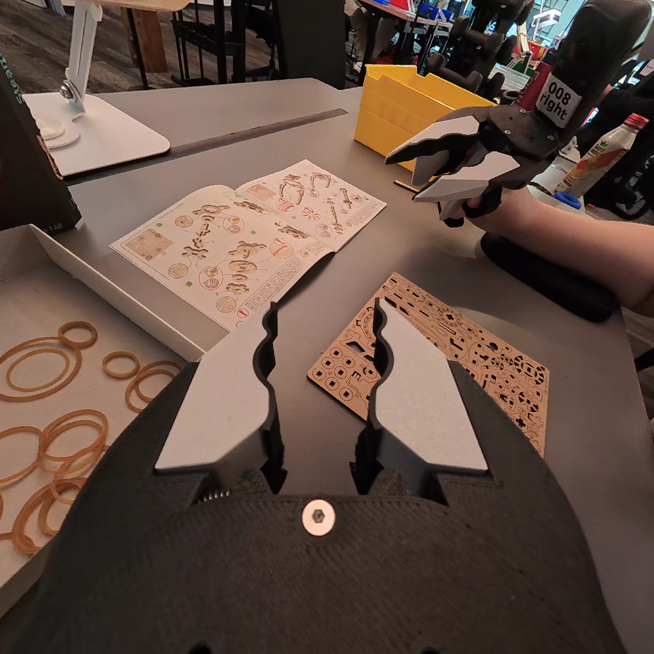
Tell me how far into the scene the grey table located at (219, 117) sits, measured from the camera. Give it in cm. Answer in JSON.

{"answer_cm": 42.6}

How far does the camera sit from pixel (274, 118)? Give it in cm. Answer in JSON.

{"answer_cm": 47.8}

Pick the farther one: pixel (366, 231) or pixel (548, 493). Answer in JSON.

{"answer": "pixel (366, 231)"}

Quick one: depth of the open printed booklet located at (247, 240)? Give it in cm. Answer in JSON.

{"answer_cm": 25.3}

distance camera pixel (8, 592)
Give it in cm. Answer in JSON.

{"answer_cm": 10.3}

